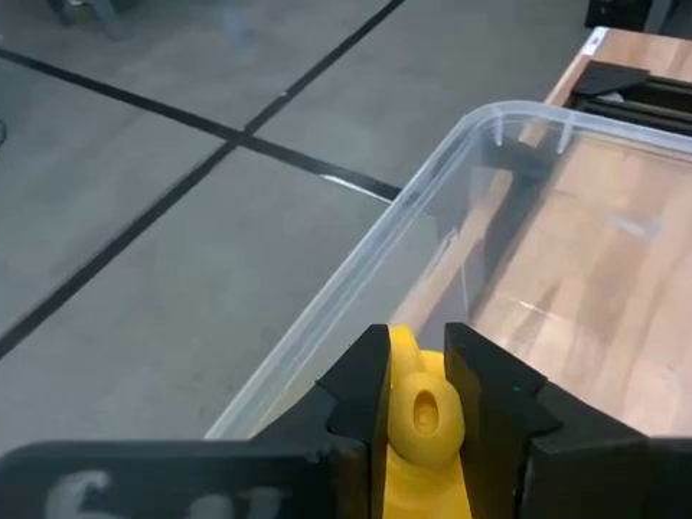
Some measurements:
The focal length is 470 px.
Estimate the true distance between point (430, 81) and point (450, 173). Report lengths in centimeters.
Roughly 200.1 cm.

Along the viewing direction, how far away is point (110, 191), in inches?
Roughly 76.3 in.

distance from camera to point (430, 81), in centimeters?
Roughly 206.3 cm.

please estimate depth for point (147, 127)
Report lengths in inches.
Roughly 86.0 in.

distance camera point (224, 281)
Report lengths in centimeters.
Roughly 154.8 cm.

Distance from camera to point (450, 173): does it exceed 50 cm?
No.

